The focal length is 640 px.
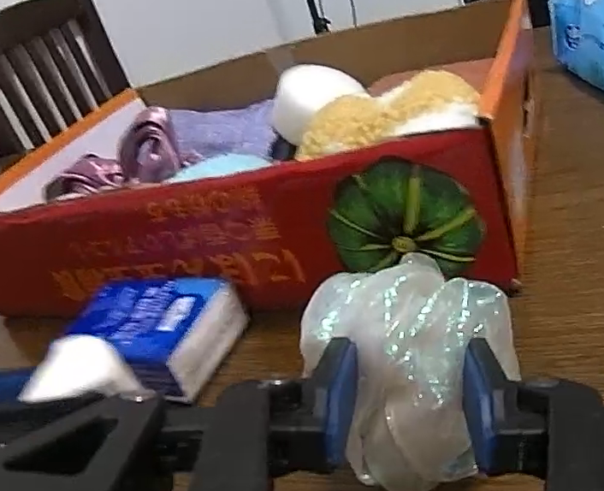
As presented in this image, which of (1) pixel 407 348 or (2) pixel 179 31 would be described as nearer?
(1) pixel 407 348

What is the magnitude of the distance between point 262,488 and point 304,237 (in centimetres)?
17.6

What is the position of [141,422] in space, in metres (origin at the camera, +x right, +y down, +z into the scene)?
(-0.024, 0.026, 0.090)

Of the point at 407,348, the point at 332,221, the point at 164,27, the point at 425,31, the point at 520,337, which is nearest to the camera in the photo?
the point at 407,348

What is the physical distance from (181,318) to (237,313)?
2.8 centimetres

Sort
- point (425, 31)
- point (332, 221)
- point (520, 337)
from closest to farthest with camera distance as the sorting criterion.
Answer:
point (520, 337)
point (332, 221)
point (425, 31)

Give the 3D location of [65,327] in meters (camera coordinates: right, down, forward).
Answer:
(-0.133, 0.046, 0.338)

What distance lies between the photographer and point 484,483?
16.4 centimetres

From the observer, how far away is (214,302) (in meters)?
0.256

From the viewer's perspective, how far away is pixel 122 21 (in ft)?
4.430

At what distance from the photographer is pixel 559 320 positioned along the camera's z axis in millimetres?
208

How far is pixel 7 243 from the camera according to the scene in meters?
0.324

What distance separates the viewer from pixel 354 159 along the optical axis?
217 mm

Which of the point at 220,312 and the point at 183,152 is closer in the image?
the point at 220,312

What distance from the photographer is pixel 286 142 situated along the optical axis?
42.2 centimetres

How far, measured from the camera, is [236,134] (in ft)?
1.417

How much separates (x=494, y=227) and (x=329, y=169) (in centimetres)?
6.1

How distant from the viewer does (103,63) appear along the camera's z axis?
1.222 meters

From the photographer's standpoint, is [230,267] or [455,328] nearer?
[455,328]

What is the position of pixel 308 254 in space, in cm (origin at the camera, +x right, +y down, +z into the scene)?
(0.2, 0.4, 25.0)

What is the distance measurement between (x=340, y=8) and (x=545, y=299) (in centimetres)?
176.2

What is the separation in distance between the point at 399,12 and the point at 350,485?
1.807m

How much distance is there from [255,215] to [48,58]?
1.024 m
